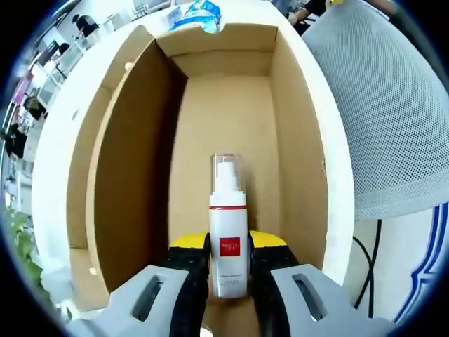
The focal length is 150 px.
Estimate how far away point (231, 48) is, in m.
0.142
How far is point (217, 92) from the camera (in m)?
0.187
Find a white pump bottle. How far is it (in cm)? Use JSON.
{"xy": [228, 239], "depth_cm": 9.8}
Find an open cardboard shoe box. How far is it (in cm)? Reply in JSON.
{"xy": [133, 161], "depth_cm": 12.0}
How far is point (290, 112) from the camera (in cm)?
12.0
